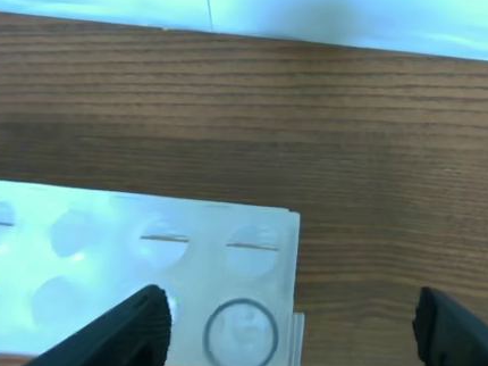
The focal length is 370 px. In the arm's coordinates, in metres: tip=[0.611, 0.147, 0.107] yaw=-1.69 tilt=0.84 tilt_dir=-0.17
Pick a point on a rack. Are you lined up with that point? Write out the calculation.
Rack: at (100, 255)
Where the gripper would land if it went straight down: (286, 313)
Gap right in the picture ≈ -0.065 m
Gap up in the picture ≈ 0.017 m
Picture right, in the arm's axes = (cos(yaw), sin(yaw)) = (cos(-1.69), sin(-1.69)) = (-0.119, -0.993)
Picture up, in the arm's axes = (-sin(yaw), cos(yaw)) = (0.993, -0.119)
Move = gap right × picture right + gap up × picture up = -0.065 × (-0.119, -0.993) + 0.017 × (0.993, -0.119) = (0.025, 0.063) m
New position = tip + move = (0.611, 0.147) + (0.025, 0.063) = (0.636, 0.210) m
Distance to move = √(0.025² + 0.063²) = 0.068 m
Lined up (within 0.02 m)? 0.068 ≥ 0.02, so no
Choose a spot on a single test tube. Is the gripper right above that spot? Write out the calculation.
Single test tube: at (241, 335)
Where the gripper would land if it went straight down: (286, 313)
Gap right in the picture ≈ -0.015 m
Gap up in the picture ≈ -0.007 m
Picture right, in the arm's axes = (cos(yaw), sin(yaw)) = (cos(-1.69), sin(-1.69)) = (-0.119, -0.993)
Picture up, in the arm's axes = (-sin(yaw), cos(yaw)) = (0.993, -0.119)
Move = gap right × picture right + gap up × picture up = -0.015 × (-0.119, -0.993) + (-0.007) × (0.993, -0.119) = (-0.005, 0.016) m
New position = tip + move = (0.611, 0.147) + (-0.005, 0.016) = (0.606, 0.163) m
Distance to move = √((-0.005)² + 0.016²) = 0.017 m
Lined up (within 0.02 m)? 0.017 < 0.02, so yes
